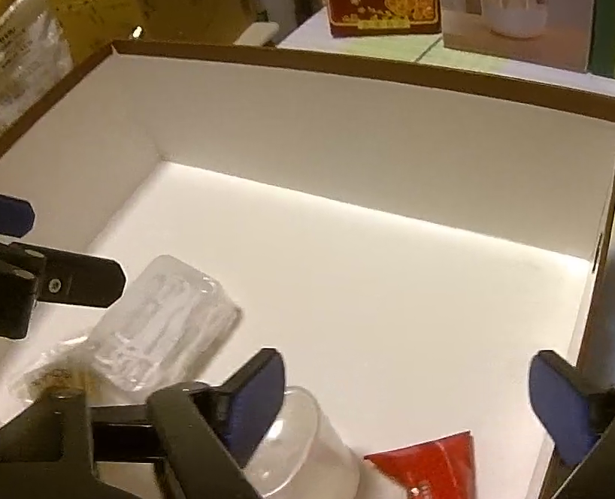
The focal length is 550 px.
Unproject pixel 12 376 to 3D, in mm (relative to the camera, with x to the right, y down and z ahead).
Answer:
(-208, 88, 345)

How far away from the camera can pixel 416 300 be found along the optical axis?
0.32 metres

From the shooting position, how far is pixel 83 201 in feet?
1.28

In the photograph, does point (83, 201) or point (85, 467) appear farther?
point (83, 201)

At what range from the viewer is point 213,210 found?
1.317 ft

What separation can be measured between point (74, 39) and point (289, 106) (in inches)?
37.59

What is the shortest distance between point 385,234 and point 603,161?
0.15 metres

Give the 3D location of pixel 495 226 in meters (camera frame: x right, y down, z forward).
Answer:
(0.111, -0.013, 0.319)

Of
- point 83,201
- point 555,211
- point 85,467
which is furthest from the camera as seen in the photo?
point 83,201

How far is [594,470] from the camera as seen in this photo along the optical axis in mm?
64

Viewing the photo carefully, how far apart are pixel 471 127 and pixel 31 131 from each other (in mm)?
275

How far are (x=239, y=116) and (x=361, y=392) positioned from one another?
7.51 inches

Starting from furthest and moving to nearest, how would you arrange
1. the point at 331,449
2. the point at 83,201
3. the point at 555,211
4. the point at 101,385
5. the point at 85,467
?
the point at 83,201, the point at 101,385, the point at 555,211, the point at 331,449, the point at 85,467

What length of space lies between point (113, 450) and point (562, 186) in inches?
10.04

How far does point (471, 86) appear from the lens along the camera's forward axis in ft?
0.84

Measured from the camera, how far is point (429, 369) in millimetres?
286

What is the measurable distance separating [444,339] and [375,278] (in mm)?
59

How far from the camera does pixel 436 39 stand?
491 millimetres

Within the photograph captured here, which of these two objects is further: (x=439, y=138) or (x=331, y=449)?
(x=439, y=138)

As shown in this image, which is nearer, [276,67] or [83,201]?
[276,67]

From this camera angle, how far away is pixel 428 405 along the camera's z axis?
27.3 cm

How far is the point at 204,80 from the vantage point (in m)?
0.35

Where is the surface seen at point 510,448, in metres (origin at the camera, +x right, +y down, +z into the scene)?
(0.095, 0.098, 0.247)
